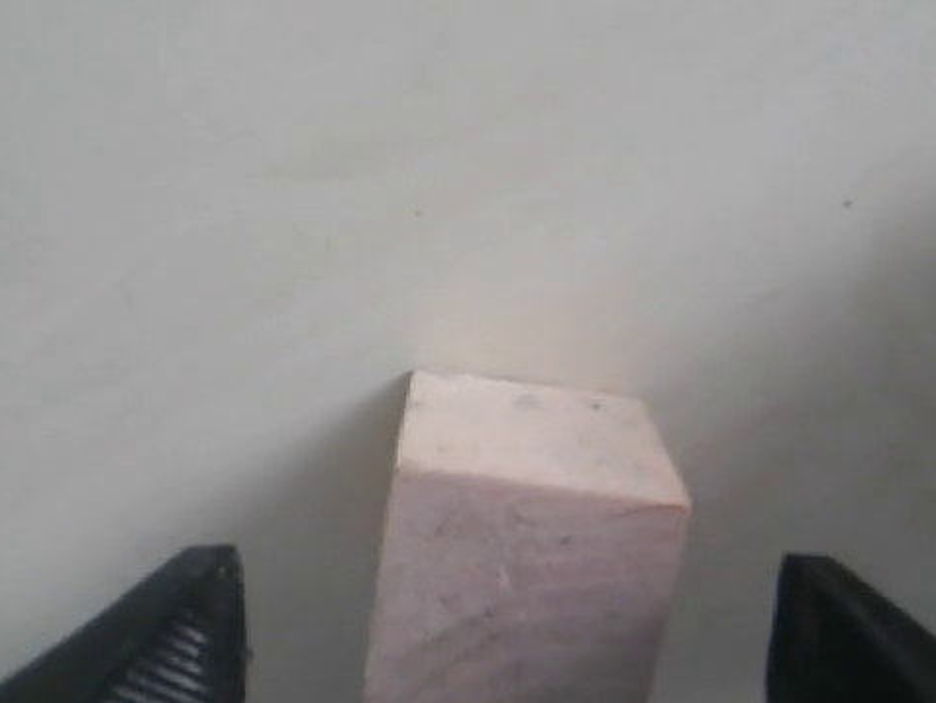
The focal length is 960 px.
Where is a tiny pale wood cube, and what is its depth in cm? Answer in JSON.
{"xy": [536, 521], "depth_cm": 11.7}
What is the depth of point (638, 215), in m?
0.147
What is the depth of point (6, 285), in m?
0.148
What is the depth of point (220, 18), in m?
0.138
